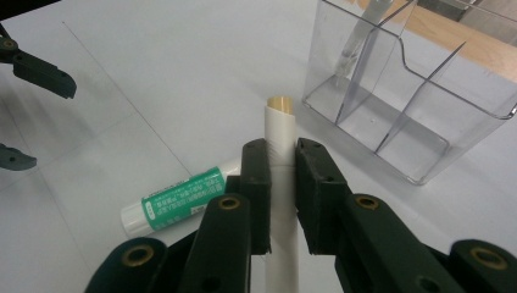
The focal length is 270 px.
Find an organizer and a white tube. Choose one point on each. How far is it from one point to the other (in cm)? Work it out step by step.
Organizer: pixel (418, 94), depth ≈ 15.7 cm
White tube: pixel (179, 200), depth ≈ 17.7 cm
Offset in the image plane ≈ 16.3 cm
Depth offset = 17.7 - 15.7 = 2.0 cm
Total distance = sqrt(offset in the image plane^2 + depth offset^2) = sqrt(16.3^2 + 2.0^2) = 16.4 cm
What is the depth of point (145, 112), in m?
0.250
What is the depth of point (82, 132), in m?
0.239
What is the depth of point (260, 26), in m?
0.321
